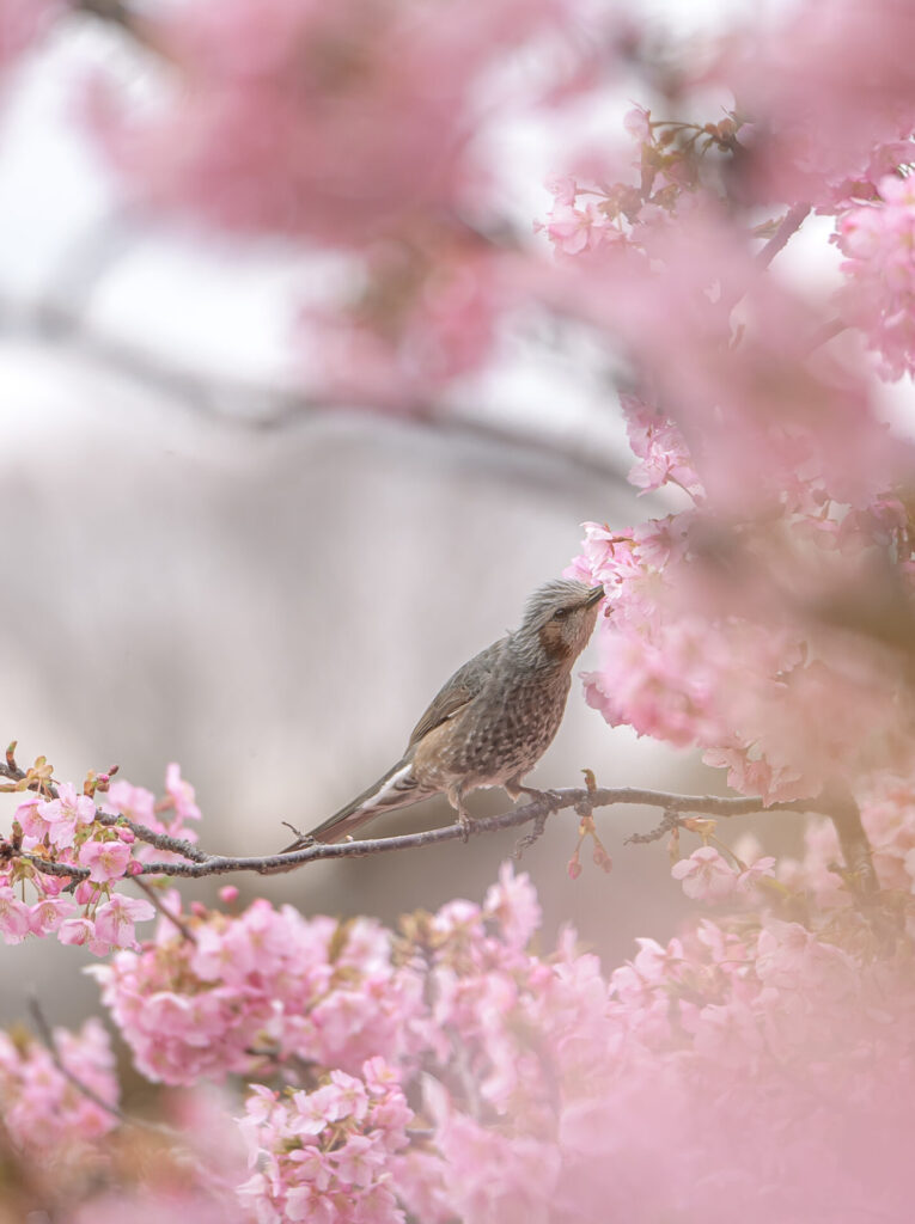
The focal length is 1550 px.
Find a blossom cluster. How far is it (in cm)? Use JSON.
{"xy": [258, 995], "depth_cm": 95.3}
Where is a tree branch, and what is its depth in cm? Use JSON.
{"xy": [449, 830], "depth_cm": 87.6}
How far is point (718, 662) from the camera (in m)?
0.72
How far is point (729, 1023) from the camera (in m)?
0.81
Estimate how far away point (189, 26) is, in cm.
60.5
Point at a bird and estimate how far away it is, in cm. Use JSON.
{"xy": [485, 716], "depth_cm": 110.2}
